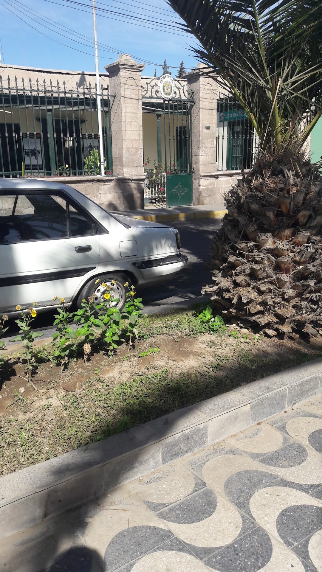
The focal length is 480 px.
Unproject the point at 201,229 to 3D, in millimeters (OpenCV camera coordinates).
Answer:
(1130, -1600, 13391)

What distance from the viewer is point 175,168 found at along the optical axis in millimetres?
17969

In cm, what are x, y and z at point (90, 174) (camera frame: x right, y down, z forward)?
(-235, -372, 1580)

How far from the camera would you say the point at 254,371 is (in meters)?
4.01

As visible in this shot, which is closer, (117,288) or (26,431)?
(26,431)

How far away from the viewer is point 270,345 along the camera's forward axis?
14.6 ft

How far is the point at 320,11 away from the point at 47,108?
11.4m

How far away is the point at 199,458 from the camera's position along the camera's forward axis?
321 cm

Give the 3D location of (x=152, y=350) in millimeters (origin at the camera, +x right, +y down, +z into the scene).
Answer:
(-77, 561, 4152)

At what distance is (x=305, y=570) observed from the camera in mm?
2297

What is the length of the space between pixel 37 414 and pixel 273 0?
420 centimetres

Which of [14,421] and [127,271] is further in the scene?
[127,271]

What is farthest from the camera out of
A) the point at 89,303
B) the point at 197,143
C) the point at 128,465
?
the point at 197,143

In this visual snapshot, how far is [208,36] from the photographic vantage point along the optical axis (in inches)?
180

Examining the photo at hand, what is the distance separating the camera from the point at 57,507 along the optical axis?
2648mm

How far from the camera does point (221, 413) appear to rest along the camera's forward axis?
10.9ft

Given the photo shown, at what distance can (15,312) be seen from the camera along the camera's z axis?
5.03 metres

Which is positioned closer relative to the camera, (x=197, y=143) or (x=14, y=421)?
(x=14, y=421)

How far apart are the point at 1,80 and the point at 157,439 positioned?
44.3 ft

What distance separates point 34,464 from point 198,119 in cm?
1610

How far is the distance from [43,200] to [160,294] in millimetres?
2568

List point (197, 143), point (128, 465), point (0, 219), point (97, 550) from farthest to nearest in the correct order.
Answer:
point (197, 143)
point (0, 219)
point (128, 465)
point (97, 550)

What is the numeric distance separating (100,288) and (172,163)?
20.3 metres
